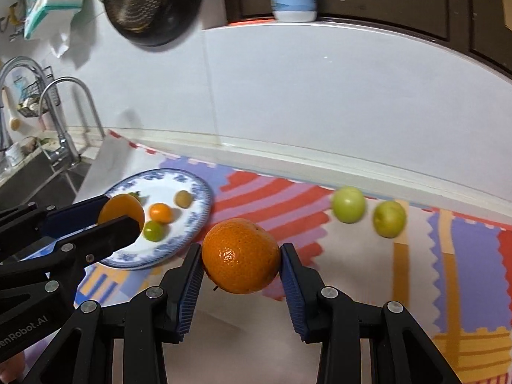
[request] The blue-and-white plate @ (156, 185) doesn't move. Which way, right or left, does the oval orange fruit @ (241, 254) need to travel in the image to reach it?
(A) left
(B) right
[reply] A
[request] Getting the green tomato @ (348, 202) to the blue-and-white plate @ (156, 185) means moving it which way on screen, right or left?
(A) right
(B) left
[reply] B
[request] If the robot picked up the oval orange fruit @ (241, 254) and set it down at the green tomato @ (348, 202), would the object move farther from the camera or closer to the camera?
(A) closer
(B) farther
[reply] B
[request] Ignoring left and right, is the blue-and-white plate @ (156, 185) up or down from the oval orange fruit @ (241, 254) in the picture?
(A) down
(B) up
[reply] B
